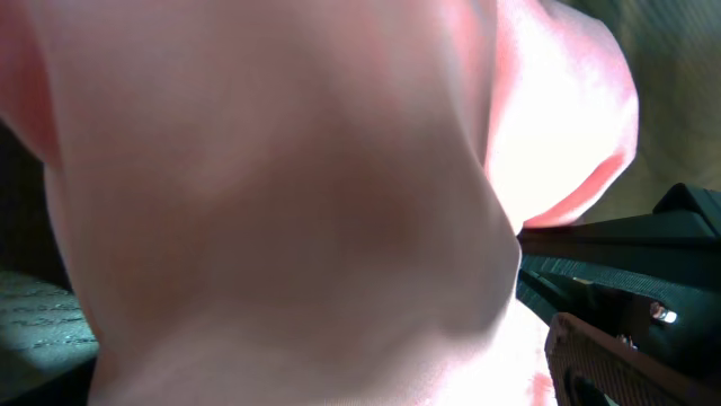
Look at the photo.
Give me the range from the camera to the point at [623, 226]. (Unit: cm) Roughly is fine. 14 cm.
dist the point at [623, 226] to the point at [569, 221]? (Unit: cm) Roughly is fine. 2 cm.
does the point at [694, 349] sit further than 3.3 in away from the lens Yes.
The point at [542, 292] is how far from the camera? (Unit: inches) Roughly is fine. 6 in.
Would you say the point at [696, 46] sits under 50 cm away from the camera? Yes.
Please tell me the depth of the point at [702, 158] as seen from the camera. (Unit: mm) 376 mm.
